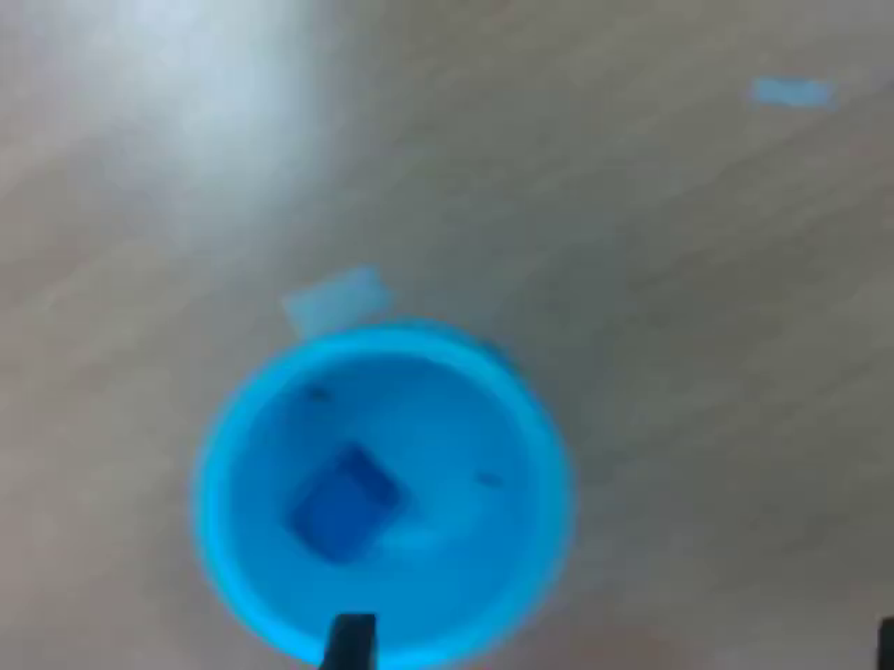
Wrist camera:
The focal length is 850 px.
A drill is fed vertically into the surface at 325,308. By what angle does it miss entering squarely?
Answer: 1°.
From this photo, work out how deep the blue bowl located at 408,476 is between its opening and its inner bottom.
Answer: 7.2 cm.
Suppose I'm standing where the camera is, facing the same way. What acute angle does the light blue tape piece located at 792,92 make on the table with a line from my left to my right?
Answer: 4°.
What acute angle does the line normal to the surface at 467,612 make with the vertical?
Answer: 88°.
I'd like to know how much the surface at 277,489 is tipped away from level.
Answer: 75°.
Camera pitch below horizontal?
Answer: 78°.
